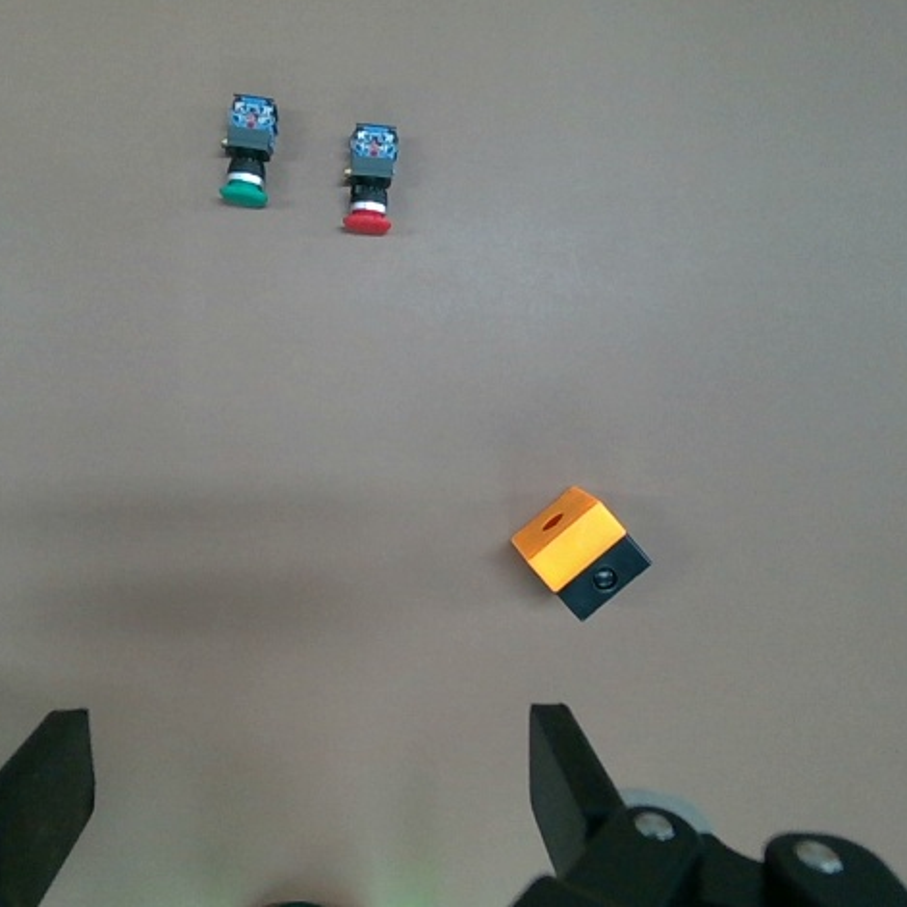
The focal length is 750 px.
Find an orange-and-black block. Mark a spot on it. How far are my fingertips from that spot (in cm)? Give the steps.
Where the fingertips would meet: pixel (311, 719), depth ≈ 16.4 cm
Orange-and-black block: pixel (576, 545), depth ≈ 56.9 cm
Forward = object depth - fingertip depth = 56.9 - 16.4 = 40.5 cm
Right of the fingertips ≈ 17.6 cm
Down from the fingertips ≈ 1.5 cm
Straight-line distance = sqrt(forward^2 + right^2 + down^2) = sqrt(40.5^2 + 17.6^2 + 1.5^2) = 44.2 cm
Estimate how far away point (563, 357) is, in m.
0.627
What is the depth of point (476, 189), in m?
0.611
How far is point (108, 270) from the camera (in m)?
0.621
